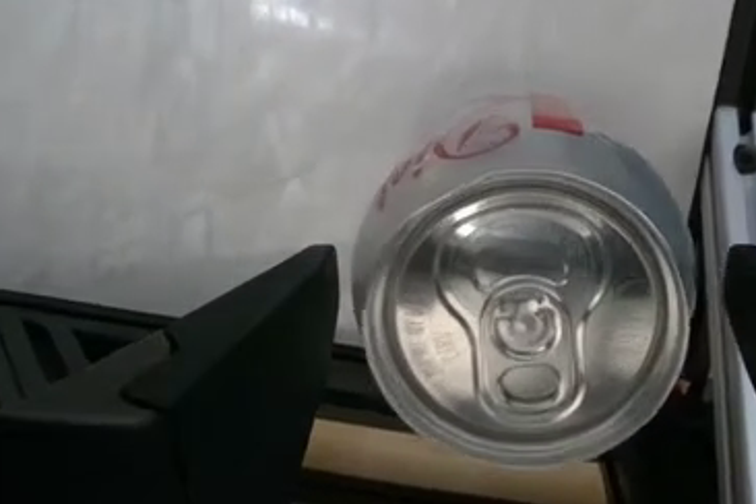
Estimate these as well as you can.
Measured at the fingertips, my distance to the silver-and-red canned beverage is 0.4 centimetres.
